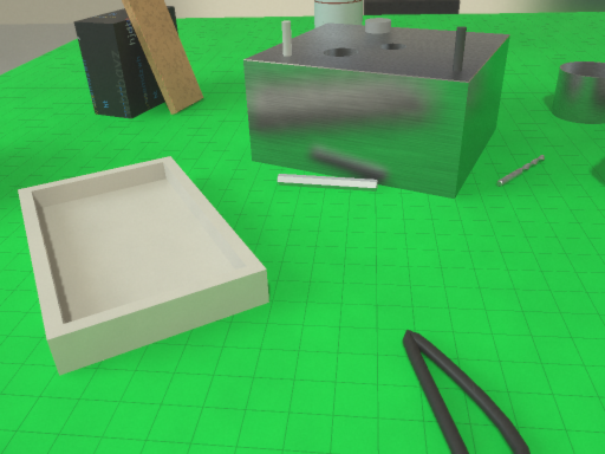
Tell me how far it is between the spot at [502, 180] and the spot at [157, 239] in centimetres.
20.9

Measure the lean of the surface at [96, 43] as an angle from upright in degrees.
0

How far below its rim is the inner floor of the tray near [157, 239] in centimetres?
1.2

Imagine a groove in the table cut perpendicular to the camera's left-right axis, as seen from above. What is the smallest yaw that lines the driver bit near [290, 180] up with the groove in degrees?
77

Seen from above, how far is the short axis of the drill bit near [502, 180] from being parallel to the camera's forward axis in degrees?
42

